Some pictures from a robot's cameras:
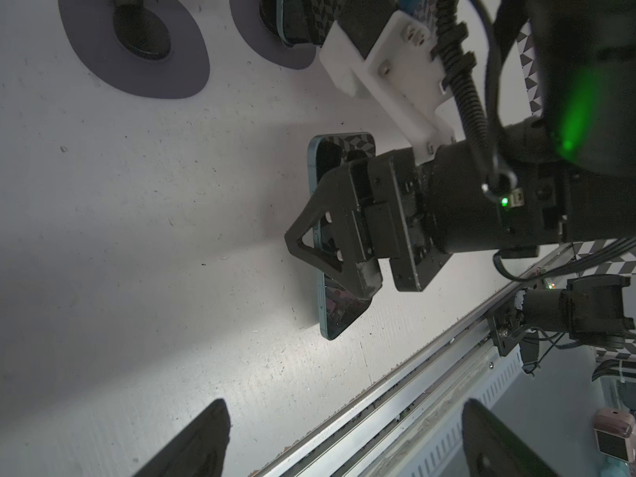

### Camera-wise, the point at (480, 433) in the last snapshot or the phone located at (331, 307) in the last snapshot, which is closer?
point at (480, 433) in the last snapshot

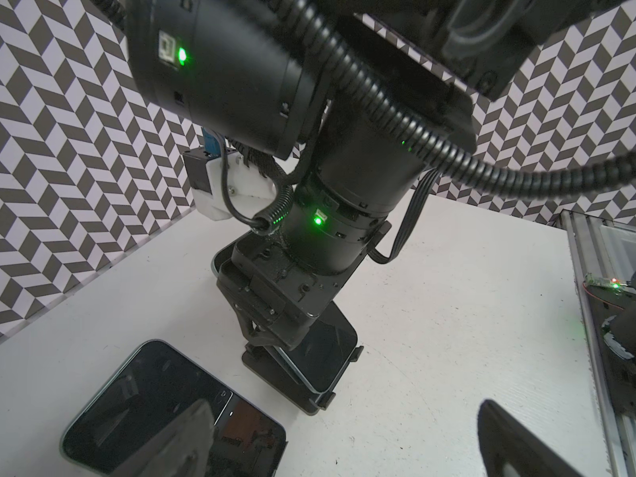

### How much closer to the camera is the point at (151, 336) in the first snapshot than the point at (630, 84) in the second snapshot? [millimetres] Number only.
216

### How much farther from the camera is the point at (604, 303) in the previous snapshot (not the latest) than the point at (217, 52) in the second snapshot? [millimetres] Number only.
218

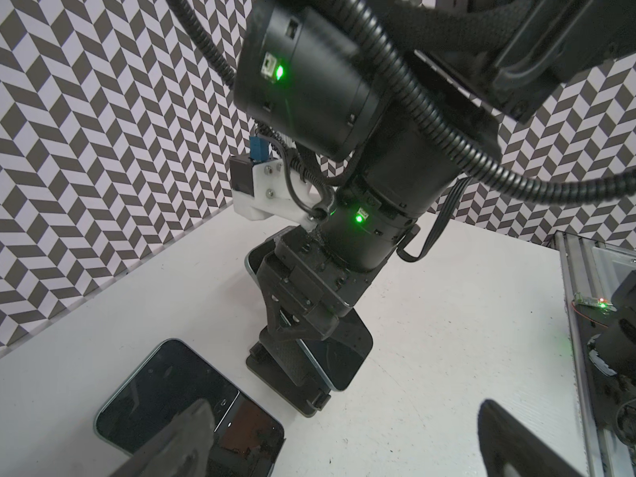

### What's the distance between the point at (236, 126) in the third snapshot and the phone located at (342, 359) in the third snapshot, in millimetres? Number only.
583

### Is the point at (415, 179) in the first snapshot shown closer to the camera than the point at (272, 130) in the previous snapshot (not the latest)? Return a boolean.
False

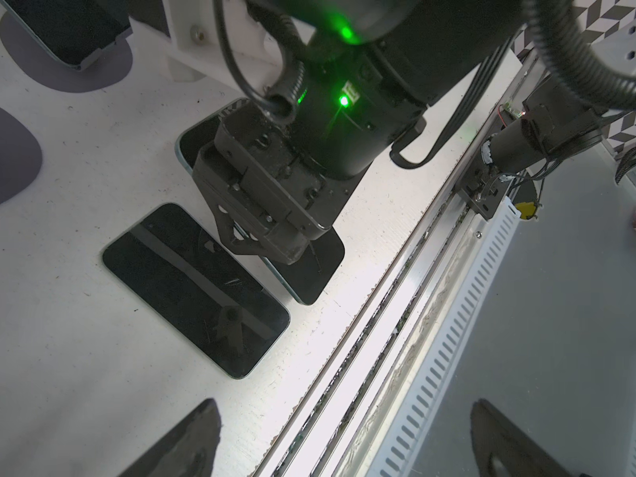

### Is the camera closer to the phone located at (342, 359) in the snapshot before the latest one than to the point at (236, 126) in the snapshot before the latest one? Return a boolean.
True

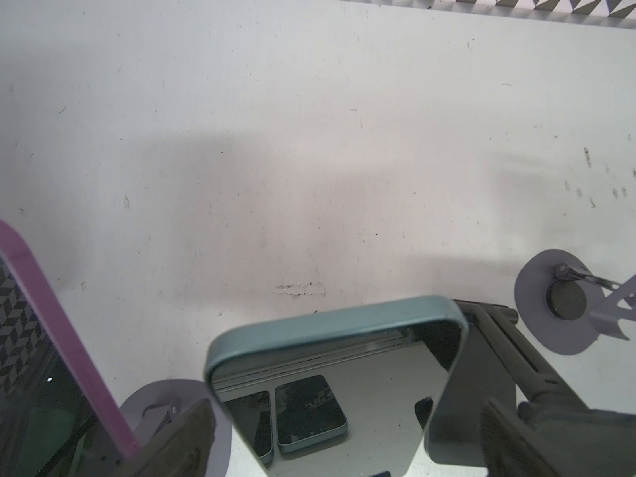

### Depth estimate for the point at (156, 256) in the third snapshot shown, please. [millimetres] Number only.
525

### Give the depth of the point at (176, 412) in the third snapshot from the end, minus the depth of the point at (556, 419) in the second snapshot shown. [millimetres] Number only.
-54

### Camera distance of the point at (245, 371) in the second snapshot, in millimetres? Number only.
324

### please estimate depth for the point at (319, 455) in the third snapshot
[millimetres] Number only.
275

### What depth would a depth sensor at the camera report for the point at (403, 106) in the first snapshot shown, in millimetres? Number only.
142

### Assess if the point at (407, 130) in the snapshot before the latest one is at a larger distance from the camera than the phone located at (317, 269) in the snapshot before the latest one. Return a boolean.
False

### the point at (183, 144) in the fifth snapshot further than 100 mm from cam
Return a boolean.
True

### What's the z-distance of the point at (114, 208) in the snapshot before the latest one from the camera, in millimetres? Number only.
242

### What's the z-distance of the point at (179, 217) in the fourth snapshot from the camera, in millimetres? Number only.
249

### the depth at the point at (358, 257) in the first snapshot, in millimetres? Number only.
134

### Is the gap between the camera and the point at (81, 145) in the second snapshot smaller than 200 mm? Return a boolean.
False

